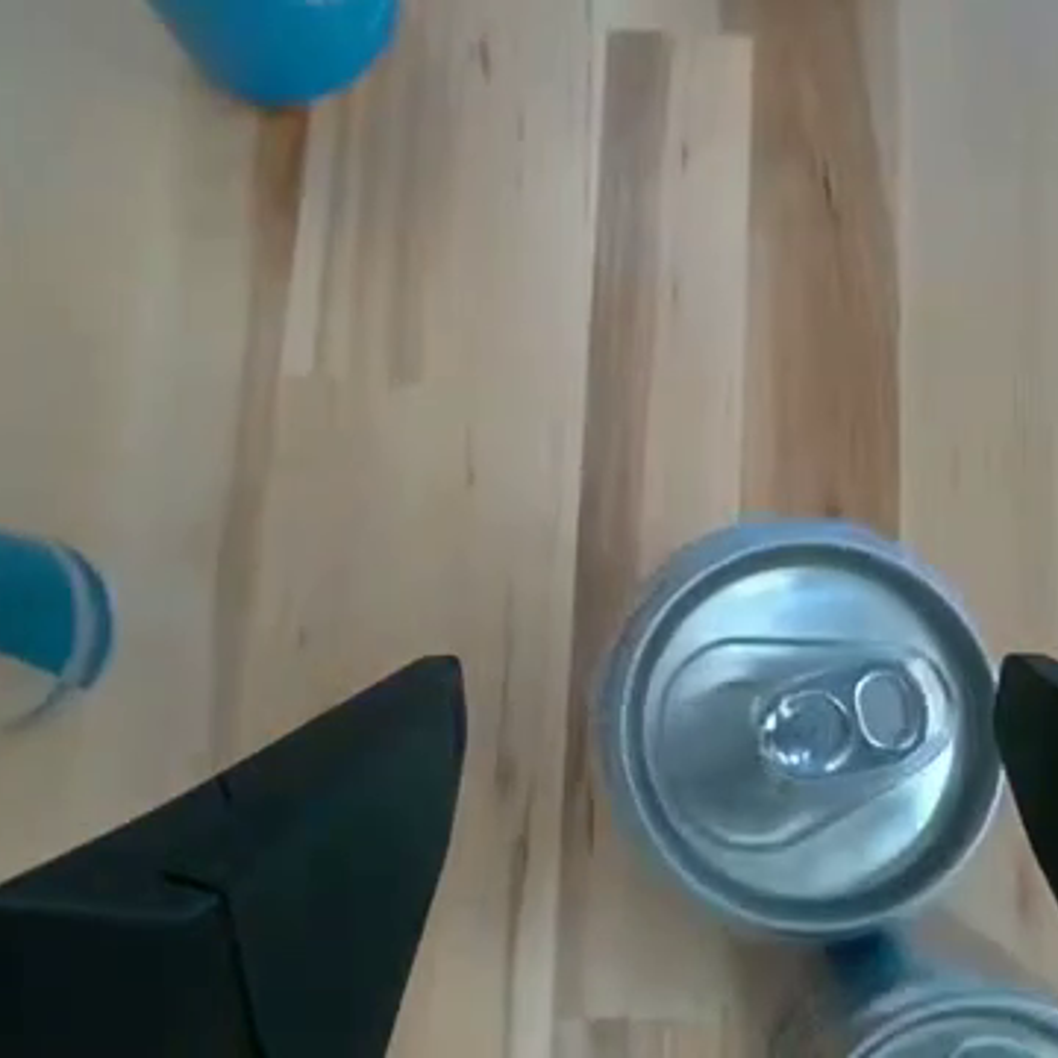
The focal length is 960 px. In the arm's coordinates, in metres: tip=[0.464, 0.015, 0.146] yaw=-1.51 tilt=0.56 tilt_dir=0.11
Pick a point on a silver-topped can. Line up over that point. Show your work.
Silver-topped can: pixel (803, 727)
Where the gripper would land: (733, 700)
Offset right in the image ≈ 0.010 m
Offset up in the image ≈ -0.004 m
Image right, in the arm's axes = (cos(yaw), sin(yaw)) = (cos(-1.51), sin(-1.51)) = (0.061, -0.998)
Image up, in the arm's axes = (-sin(yaw), cos(yaw)) = (0.998, 0.061)
Move = offset right * image right + offset up * image up = 0.010 * (0.061, -0.998) + (-0.004) * (0.998, 0.061) = (-0.003, -0.010) m
New position = tip + move = (0.464, 0.015) + (-0.003, -0.010) = (0.461, 0.005) m
Length of the move = sqrt((-0.003)^2 + (-0.010)^2) = 0.010 m
Lined up to begin with (within 0.02 m)? 0.010 < 0.02, so yes
